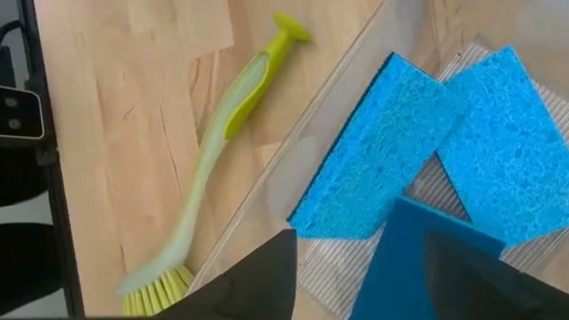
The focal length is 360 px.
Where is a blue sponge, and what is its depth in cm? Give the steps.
Location: (517, 179)
Opposite edges: (459, 74), (546, 233)
Size in the image = √((546 − 459)² + (233 − 74)²) = 181 px
Actual size ≈ 10.0 cm
Depth = focal length × actual size / size in the image = 360 × 10.0 / 181 = 19.9 cm
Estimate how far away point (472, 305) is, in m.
0.077
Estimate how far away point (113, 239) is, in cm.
31.1
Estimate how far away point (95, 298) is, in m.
0.320
